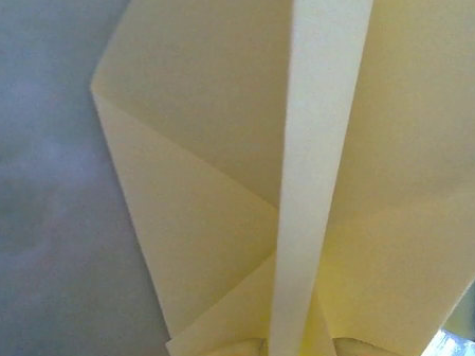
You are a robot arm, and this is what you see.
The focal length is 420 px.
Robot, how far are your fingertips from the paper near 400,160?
0.048 metres
